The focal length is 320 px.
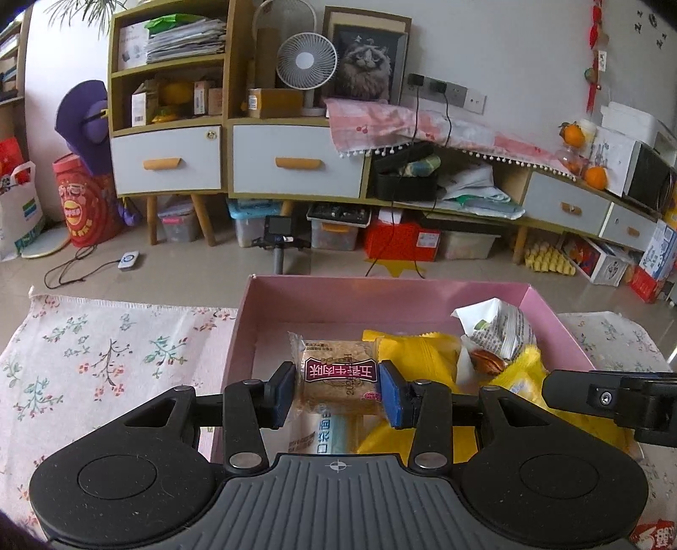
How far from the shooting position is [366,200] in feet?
2.861

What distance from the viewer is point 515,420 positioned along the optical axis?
7.8cm

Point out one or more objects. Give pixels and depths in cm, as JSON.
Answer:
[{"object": "brown cake packet", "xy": [339, 375], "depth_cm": 14.3}, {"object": "small tripod", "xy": [279, 246], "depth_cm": 82.4}, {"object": "pink box", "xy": [381, 292], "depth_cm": 24.2}]

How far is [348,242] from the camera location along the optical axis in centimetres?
98.7

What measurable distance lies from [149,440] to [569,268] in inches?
57.35

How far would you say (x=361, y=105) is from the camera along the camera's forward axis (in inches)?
30.60

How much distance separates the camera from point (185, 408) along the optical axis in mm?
82

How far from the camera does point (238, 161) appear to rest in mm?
768

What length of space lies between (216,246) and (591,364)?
99.5cm

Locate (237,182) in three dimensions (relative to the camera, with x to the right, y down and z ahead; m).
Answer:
(-0.282, -0.304, 0.804)

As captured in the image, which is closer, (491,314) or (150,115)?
(491,314)

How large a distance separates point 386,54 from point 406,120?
31.0 centimetres

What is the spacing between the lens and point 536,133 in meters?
0.973

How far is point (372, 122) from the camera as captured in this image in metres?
0.745

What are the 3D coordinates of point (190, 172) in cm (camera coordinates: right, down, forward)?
(-41.4, -33.3, 76.3)

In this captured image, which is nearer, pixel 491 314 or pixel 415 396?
pixel 415 396

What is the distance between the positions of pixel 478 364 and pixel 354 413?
0.357 feet

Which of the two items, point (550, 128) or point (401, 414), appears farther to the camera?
point (550, 128)
